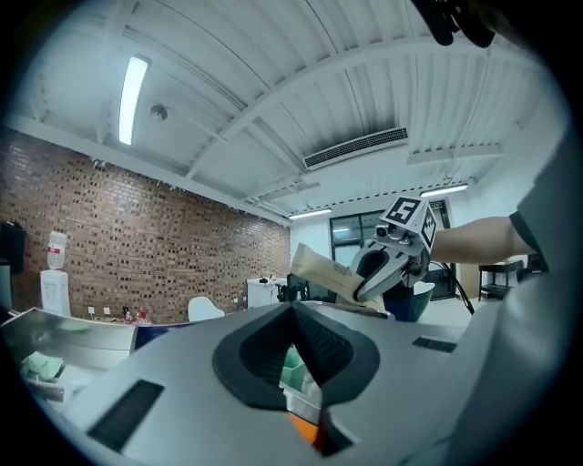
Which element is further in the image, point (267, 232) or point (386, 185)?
point (267, 232)

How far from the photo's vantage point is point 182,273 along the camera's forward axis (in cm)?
244.3

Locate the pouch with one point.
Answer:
(319, 270)

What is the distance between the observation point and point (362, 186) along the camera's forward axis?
3.761m

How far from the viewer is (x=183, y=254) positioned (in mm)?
2531

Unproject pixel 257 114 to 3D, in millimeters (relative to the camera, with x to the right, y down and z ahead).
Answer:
(-501, -1506, 1471)

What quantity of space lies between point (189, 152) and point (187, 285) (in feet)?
9.413

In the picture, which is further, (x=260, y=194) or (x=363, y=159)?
(x=260, y=194)

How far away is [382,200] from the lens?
4434mm

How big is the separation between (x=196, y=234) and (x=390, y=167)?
4.451m

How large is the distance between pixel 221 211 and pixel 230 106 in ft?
8.588

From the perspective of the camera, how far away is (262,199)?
4.150 metres

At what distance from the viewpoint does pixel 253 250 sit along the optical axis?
4284mm

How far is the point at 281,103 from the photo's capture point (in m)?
1.528

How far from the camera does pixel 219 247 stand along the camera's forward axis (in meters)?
3.331

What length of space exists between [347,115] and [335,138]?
1.679 ft

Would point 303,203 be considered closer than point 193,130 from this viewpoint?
No

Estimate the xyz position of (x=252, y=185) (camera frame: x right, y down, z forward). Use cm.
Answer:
(-117.8, -119.6, 362.7)
